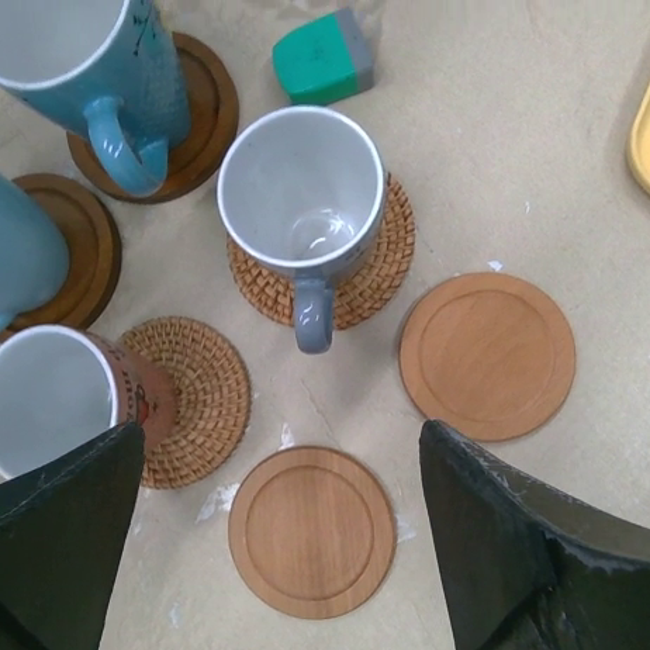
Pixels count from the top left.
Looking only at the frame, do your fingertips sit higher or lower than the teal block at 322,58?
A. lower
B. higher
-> A
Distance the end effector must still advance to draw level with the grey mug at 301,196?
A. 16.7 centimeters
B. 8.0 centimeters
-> A
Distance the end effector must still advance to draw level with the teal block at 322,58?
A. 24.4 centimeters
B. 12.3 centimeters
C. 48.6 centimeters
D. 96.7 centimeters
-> A
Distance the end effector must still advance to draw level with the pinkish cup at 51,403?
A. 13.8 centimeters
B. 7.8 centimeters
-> B
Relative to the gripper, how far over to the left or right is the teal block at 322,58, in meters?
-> Right by 0.017 meters
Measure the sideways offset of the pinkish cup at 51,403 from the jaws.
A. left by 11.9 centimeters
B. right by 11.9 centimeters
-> A
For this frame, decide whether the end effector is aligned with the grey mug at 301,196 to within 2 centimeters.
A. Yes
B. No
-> B
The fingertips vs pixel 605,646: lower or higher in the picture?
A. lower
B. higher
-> B
